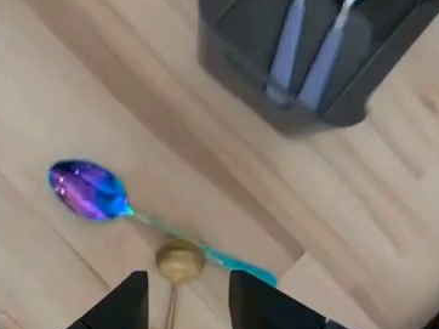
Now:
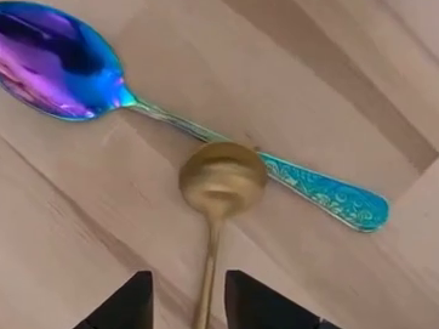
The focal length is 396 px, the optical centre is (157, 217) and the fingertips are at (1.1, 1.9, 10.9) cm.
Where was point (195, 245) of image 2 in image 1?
[163, 298]
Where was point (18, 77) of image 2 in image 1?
[72, 198]
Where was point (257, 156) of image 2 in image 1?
[199, 247]
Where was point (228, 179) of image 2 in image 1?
[183, 260]
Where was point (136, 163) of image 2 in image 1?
[131, 248]
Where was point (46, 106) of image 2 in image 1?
[84, 213]
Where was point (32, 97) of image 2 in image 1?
[77, 209]
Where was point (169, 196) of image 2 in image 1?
[150, 268]
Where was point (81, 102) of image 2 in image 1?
[103, 212]
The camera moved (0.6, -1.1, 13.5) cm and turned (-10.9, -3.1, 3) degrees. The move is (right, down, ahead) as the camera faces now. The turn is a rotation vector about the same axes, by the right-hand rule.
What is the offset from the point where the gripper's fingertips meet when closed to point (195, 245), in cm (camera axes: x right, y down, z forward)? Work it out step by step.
Same point in image 1: (163, 298)
Lens distortion: small
Without the rotation = (163, 298) rotated by (10.9, 3.1, -3) degrees = (186, 221)
Disparity in y = 221 - 245 = -24 px
Pixels from centre = 221 - 217 = 4 px
Depth = (focal length * move down - pixels from centre * move ahead) / disparity = (396 * (-1.1) - 4 * 13.5) / (-24) = (-435.6 - 54) / (-24) = -489.6 / (-24) = 20.4 cm
Right of the camera = (x - centre x) * depth / focal length = (195 - 157) * 20.4 / 396 = 2.0 cm
Down from the camera = (y - centre y) * depth / focal length = (245 - 217) * 20.4 / 396 = 1.4 cm
Offset = (right, down, depth) - fingertips = (2.0, 1.4, 20.4) - (1.1, 1.9, 10.9) = (0.9, -0.5, 9.5) cm
Between the fingers? no
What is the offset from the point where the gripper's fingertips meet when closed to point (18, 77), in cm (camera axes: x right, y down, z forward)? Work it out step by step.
Same point in image 1: (72, 198)
Lens distortion: small
Without the rotation = (72, 198) rotated by (10.9, 3.1, -3) degrees = (89, 126)
Disparity in x = 89 - 18 = 71 px
Pixels from centre = 89 - 157 = -68 px
Depth = (focal length * move right - pixels from centre * move ahead) / disparity = (396 * 0.6 - (-68) * 13.5) / 71 = (237.6 - (-918)) / 71 = 1155.6 / 71 = 16.3 cm
Right of the camera = (x - centre x) * depth / focal length = (18 - 157) * 16.3 / 396 = -5.7 cm
Down from the camera = (y - centre y) * depth / focal length = (77 - 217) * 16.3 / 396 = -5.8 cm
Offset = (right, down, depth) - fingertips = (-5.7, -5.8, 16.3) - (1.1, 1.9, 10.9) = (-6.8, -7.7, 5.4) cm
Between the fingers? no
